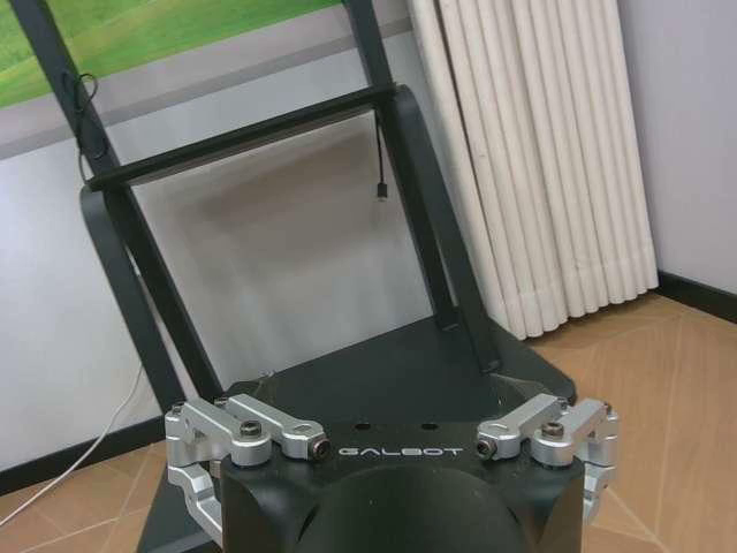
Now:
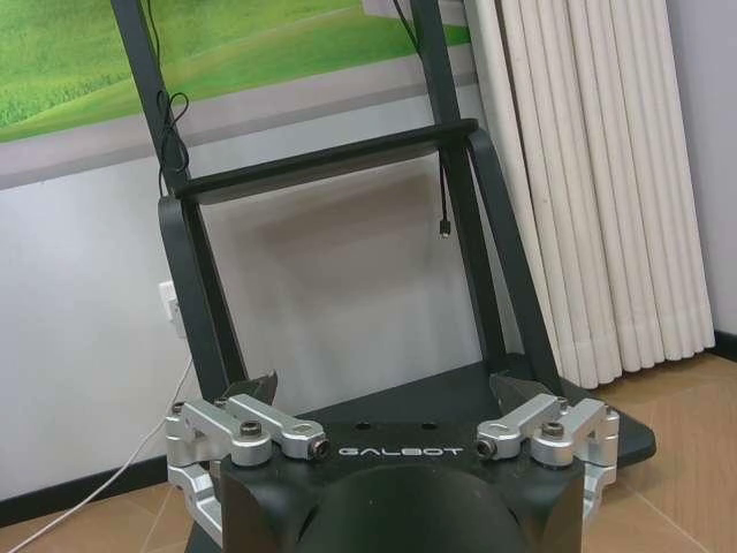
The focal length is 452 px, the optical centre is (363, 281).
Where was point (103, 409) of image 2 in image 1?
[72, 387]
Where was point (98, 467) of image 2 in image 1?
[77, 439]
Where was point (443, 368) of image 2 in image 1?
[399, 323]
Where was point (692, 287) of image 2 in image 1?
[635, 232]
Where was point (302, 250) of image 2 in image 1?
[247, 220]
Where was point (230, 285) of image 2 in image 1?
[179, 260]
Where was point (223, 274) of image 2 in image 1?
[171, 250]
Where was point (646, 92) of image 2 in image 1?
[586, 32]
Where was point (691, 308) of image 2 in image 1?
[634, 252]
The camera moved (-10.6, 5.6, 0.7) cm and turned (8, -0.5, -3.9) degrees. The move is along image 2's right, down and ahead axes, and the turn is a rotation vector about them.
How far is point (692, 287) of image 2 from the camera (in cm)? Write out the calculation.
Match in image 1: (635, 232)
Lens distortion: small
Corrected for the turn = (635, 232) rotated by (-8, 0.5, 3.9) degrees = (640, 314)
Parallax in x = 640 - 692 = -52 px
Pixels from centre = 640 - 363 = 277 px
Depth = (focal length * move right - pixels from centre * move ahead) / parallax = (452 * (-10.6) - 277 * 0.7) / (-52) = (-4791.2 - 193.9) / (-52) = -4985.1 / (-52) = 95.9 cm
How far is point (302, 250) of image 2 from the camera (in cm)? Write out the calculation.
Match in image 1: (247, 220)
Lens distortion: small
Corrected for the turn = (247, 220) rotated by (-8, 0.5, 3.9) degrees = (255, 276)
Parallax in x = 255 - 302 = -47 px
Pixels from centre = 255 - 363 = -108 px
Depth = (focal length * move right - pixels from centre * move ahead) / parallax = (452 * (-10.6) - (-108) * 0.7) / (-47) = (-4791.2 - (-75.6)) / (-47) = -4715.6 / (-47) = 100.3 cm
